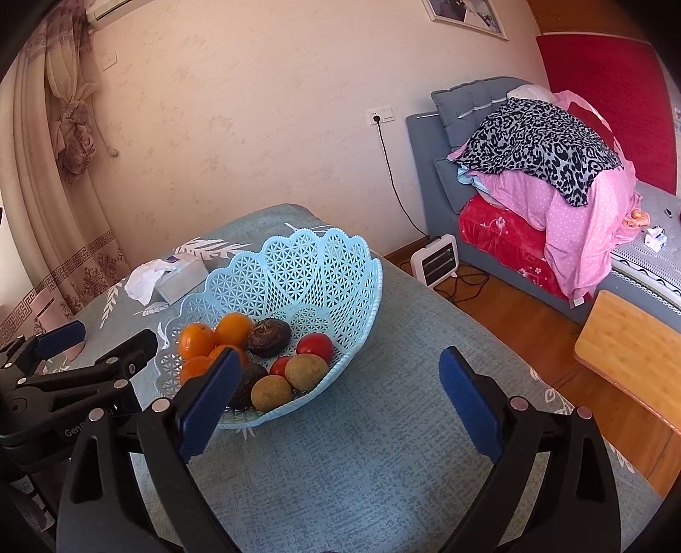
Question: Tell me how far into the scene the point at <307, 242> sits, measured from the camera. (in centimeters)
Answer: 27.2

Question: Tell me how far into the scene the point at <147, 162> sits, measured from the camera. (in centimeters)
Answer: 90.2

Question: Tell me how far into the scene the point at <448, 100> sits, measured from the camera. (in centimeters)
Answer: 110.0

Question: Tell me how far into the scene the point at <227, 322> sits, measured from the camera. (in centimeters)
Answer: 22.9

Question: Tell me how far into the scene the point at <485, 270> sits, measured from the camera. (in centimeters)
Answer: 128.3

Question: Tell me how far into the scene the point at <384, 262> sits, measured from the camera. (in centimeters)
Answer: 30.9

